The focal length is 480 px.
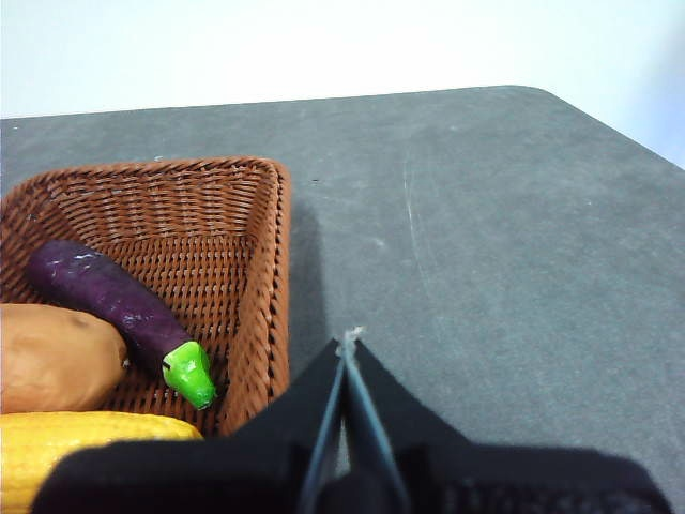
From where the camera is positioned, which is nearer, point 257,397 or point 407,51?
point 257,397

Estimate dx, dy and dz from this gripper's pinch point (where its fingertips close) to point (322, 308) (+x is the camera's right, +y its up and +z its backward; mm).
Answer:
(-19, -10, -190)

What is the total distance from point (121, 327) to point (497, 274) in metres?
0.248

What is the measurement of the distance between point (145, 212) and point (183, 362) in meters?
0.173

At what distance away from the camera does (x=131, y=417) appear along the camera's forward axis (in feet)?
0.672

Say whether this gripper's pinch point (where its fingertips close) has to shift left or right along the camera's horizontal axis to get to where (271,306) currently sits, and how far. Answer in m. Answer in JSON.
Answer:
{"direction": "left", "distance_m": 0.039}

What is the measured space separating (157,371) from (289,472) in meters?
0.217

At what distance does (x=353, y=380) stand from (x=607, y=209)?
0.395m

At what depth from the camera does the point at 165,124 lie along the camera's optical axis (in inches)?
24.90

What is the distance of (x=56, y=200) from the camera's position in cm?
35.0

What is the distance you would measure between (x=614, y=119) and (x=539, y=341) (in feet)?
2.133

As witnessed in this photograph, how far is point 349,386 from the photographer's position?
0.111 metres

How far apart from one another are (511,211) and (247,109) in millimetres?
416

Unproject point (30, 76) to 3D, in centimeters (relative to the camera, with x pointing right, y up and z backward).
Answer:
(-42.5, 23.7, -64.0)

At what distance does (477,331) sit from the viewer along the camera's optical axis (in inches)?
11.98

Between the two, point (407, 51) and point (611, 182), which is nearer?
point (611, 182)

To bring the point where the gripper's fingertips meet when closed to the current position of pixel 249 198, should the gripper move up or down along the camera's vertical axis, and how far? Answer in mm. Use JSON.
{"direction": "up", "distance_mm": 70}

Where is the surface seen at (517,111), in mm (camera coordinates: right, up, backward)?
(224, 194, -653)

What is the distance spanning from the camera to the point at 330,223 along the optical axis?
416 millimetres

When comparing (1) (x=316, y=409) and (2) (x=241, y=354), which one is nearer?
(1) (x=316, y=409)

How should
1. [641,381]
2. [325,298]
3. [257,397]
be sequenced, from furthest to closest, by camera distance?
[325,298] → [641,381] → [257,397]

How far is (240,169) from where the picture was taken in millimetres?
367

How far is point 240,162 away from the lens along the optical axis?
0.366 metres

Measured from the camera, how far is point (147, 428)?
0.199 meters

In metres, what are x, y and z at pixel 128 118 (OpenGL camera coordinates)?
(-0.300, 0.185, -0.655)

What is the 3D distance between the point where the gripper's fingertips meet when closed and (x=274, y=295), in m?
0.117

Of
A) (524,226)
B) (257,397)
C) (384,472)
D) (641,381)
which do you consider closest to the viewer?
(384,472)
